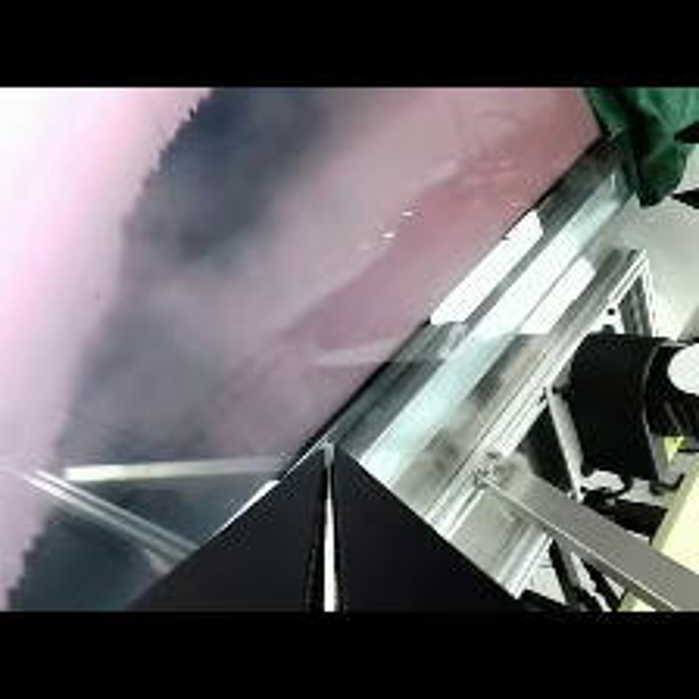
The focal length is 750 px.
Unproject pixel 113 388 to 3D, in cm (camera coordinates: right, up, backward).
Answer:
(-11.2, -1.4, -39.5)

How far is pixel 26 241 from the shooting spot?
1.151 feet

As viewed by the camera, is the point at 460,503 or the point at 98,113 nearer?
the point at 98,113

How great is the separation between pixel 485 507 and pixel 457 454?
0.057 metres

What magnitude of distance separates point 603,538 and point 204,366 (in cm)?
30.4

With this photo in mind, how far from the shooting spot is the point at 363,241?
52.5 cm

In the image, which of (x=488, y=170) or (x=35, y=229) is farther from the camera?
(x=488, y=170)

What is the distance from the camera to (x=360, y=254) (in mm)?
526

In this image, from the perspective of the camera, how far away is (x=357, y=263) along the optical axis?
0.524 meters

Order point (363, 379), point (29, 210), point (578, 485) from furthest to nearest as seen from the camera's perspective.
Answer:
point (578, 485) → point (363, 379) → point (29, 210)

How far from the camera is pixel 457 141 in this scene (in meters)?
0.586

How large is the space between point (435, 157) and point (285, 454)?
25.3 centimetres

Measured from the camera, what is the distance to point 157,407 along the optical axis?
1.371 ft

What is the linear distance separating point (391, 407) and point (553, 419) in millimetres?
207

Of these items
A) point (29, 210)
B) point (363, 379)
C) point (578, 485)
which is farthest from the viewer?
point (578, 485)

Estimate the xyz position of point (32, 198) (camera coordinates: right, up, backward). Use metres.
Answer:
(-0.137, 0.077, -0.350)

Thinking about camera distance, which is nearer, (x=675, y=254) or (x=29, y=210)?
(x=29, y=210)

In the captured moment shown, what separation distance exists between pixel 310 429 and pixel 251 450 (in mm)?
55

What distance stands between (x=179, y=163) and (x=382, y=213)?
0.580 feet

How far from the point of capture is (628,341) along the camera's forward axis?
27.41 inches

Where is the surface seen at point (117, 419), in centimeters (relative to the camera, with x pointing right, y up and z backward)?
(-11.1, -3.1, -40.0)

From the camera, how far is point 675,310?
0.935m

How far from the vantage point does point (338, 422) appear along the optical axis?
0.535 m
